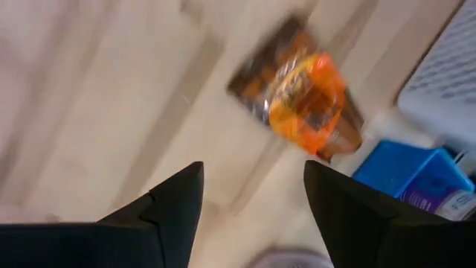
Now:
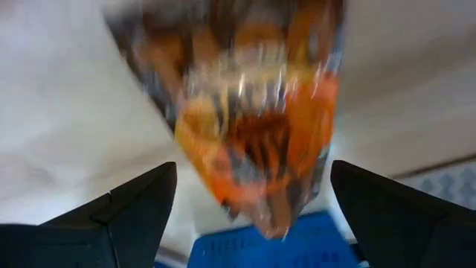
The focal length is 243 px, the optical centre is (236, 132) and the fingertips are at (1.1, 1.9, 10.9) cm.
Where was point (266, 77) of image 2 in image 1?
[296, 72]
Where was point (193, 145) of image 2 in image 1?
[284, 129]
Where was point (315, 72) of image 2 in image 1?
[316, 56]
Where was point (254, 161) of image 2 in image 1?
[318, 112]
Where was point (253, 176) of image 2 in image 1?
[325, 120]
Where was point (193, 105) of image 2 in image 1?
[272, 105]
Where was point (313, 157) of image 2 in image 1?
[342, 94]
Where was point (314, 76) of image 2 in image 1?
[318, 57]
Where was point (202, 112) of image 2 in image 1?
[277, 106]
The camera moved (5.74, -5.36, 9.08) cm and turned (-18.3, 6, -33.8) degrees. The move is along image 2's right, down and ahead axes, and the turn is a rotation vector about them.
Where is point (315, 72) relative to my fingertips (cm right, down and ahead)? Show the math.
In image 1: (316, 56)
Lens distortion: small
Without the rotation = (316, 56) rotated by (18.3, -6, 33.8) degrees = (352, 28)
Shift in y = 28 - 72 = -44 px
Pixels from centre = 28 - 132 = -104 px
Depth = (focal length × move down - pixels from centre × move ahead) / shift = (243 × (-5.36) - (-104) × 9.08) / (-44) = (-1302.48 - (-944.32)) / (-44) = -358.16 / (-44) = 8.1 cm
Right of the camera = (x - centre x) × depth / focal length = (315 - 236) × 8.1 / 243 = 2.6 cm
Down from the camera = (y - centre y) × depth / focal length = (72 - 132) × 8.1 / 243 = -2.0 cm
Offset = (right, down, depth) - fingertips = (2.6, -2.0, 8.1) - (1.1, 1.9, 10.9) = (1.5, -3.9, -2.8) cm
Between the fingers? no
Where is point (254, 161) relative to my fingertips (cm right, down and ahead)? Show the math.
In image 1: (318, 112)
Lens distortion: small
Without the rotation = (318, 112) rotated by (18.3, -6, 33.8) degrees = (315, 80)
Shift in y = 80 - 161 = -81 px
Pixels from centre = 80 - 132 = -52 px
Depth = (focal length × move down - pixels from centre × move ahead) / shift = (243 × (-5.36) - (-52) × 9.08) / (-81) = (-1302.48 - (-472.16)) / (-81) = -830.32 / (-81) = 10.3 cm
Right of the camera = (x - centre x) × depth / focal length = (254 - 236) × 10.3 / 243 = 0.8 cm
Down from the camera = (y - centre y) × depth / focal length = (161 - 132) × 10.3 / 243 = 1.2 cm
Offset = (right, down, depth) - fingertips = (0.8, 1.2, 10.3) - (1.1, 1.9, 10.9) = (-0.3, -0.7, -0.6) cm
Between the fingers? yes
